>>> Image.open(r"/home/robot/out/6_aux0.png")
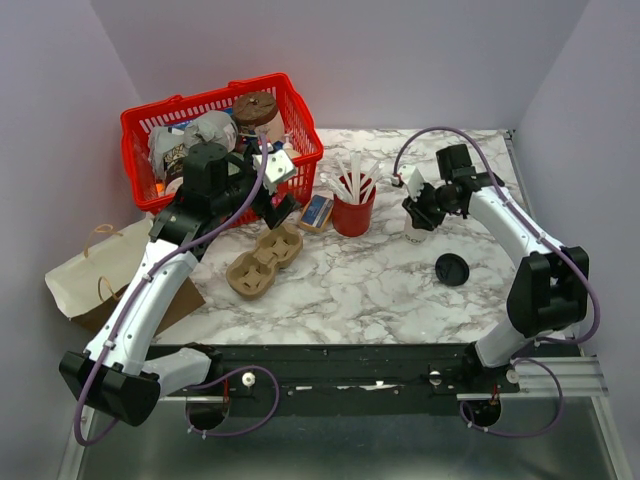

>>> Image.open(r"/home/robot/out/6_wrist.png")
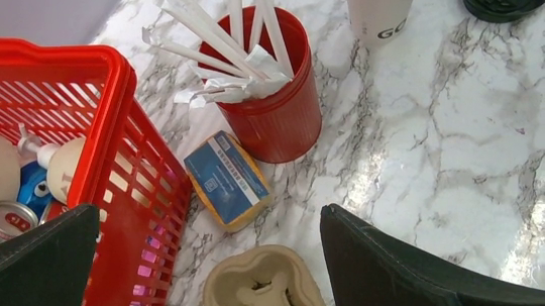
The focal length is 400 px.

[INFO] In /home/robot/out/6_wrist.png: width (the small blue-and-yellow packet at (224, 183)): 7.3 centimeters
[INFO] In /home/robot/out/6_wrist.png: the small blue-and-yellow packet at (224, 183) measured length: 11.0 centimeters
